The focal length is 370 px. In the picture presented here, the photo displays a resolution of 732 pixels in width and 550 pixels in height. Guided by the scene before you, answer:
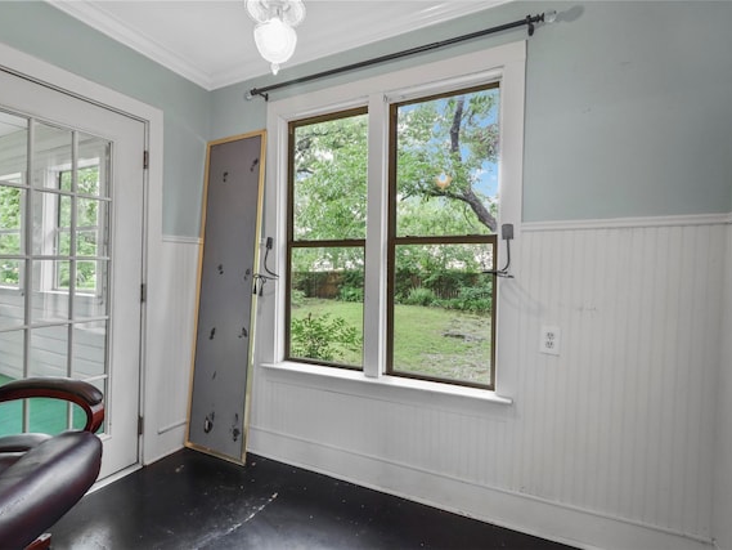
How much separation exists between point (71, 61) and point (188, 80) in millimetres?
728

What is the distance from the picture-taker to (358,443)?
2.14 metres

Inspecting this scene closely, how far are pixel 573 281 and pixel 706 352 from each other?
1.79 feet

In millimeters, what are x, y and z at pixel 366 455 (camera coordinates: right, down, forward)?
(-2, 1038, 2114)

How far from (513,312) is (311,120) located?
5.59 feet

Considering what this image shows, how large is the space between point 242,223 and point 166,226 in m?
0.49

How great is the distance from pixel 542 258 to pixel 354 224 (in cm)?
107

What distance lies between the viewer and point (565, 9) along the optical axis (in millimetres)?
1706

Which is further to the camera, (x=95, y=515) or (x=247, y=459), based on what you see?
(x=247, y=459)

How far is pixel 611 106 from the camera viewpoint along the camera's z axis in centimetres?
163

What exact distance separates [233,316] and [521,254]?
1784 millimetres

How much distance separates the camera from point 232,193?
2.48m

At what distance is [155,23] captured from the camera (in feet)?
6.62

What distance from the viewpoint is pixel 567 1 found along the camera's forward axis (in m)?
1.70

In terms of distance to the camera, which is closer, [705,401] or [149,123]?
[705,401]

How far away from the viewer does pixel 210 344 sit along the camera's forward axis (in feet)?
8.15

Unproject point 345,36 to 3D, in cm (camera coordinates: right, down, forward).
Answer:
(-12, -139, 213)

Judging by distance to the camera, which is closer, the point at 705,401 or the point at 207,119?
the point at 705,401

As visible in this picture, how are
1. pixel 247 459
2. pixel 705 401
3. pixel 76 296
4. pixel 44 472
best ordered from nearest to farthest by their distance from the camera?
pixel 44 472, pixel 705 401, pixel 76 296, pixel 247 459

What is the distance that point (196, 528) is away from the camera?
1.70 metres

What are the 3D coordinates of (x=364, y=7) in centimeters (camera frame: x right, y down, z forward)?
(-1, -140, 192)

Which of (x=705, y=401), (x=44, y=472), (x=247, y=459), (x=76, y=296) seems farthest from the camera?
(x=247, y=459)

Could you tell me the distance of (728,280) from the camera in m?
1.45
